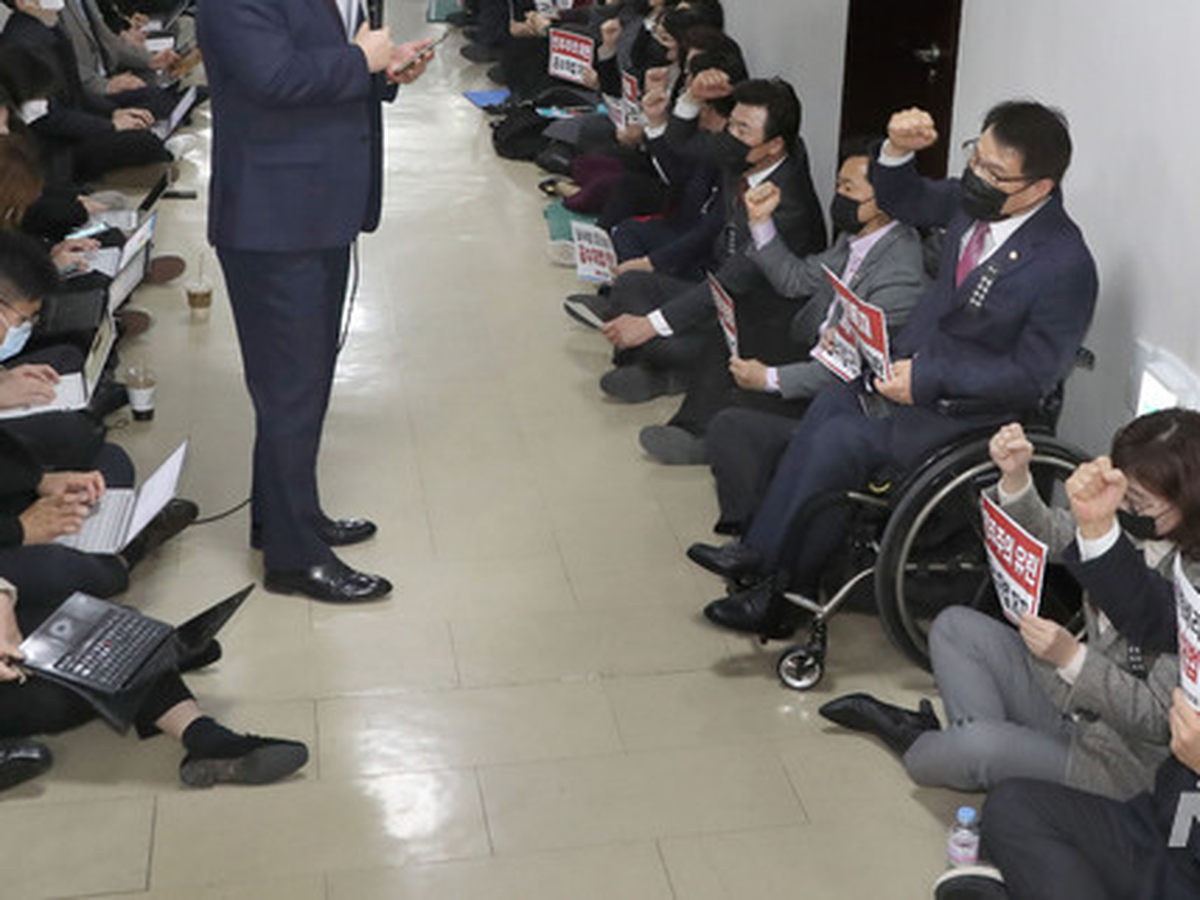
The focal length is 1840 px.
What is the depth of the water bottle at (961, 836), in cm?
341.0
